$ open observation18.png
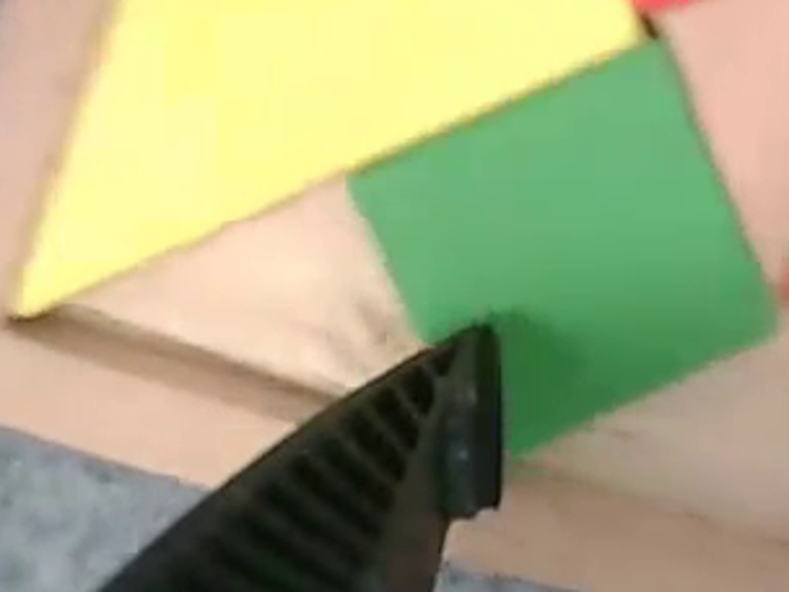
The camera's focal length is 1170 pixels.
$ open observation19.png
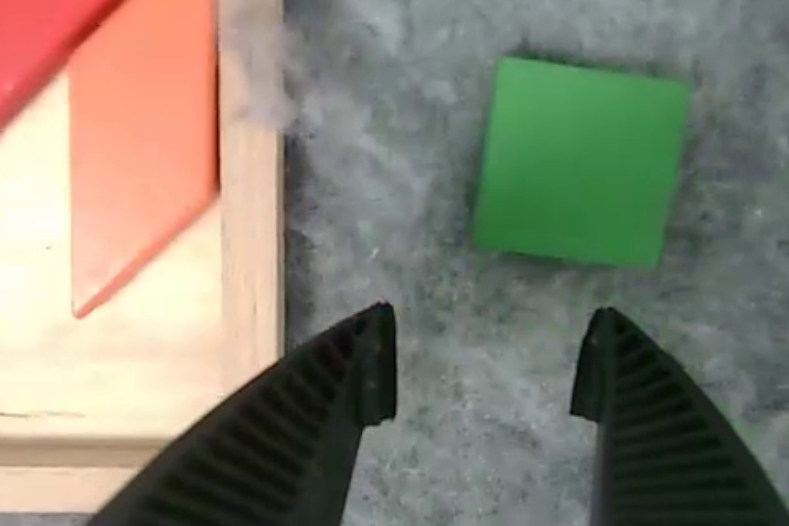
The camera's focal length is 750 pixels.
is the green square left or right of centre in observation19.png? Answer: right
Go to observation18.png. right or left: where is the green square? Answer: right
